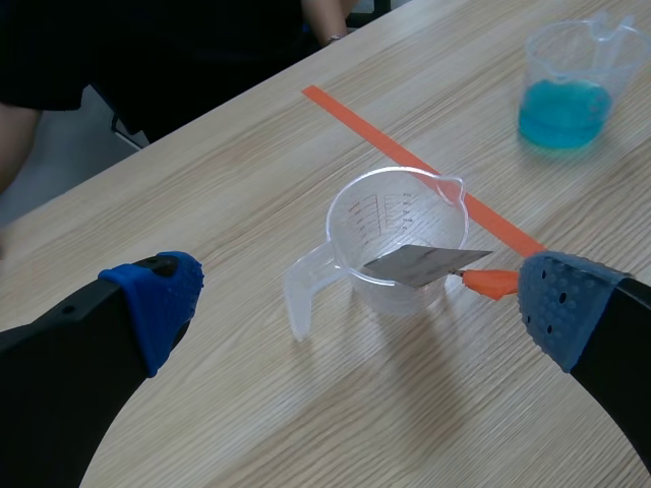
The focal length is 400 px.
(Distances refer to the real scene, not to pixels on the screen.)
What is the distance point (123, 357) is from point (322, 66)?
536 millimetres

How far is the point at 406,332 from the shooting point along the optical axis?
31.2cm

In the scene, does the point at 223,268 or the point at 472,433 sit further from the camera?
the point at 223,268

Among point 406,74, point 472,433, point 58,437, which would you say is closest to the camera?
point 58,437

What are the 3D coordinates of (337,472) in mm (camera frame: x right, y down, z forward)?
(6, 147, 265)

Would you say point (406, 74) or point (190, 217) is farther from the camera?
point (406, 74)

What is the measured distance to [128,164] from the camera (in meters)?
0.49

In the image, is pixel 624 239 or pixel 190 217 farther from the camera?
pixel 190 217

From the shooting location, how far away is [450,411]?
275mm

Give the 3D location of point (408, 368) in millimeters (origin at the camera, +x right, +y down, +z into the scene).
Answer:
(59, 86, 296)

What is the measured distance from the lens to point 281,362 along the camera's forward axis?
315 mm

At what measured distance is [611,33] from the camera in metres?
0.35

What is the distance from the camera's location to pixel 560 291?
0.304 feet

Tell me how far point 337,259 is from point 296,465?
0.14 m

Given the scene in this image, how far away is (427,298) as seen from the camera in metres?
0.29

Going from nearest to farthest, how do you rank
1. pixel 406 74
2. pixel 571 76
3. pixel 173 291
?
pixel 173 291 → pixel 571 76 → pixel 406 74

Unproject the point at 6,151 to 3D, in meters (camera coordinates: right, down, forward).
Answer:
(-0.435, -0.136, 0.534)

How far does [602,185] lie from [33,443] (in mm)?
427

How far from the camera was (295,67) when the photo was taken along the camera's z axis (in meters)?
0.55

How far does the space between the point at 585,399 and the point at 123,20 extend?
2.367 ft

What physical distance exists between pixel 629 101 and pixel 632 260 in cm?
20.4

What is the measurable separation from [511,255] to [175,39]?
23.54 inches

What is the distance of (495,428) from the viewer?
26.4 centimetres
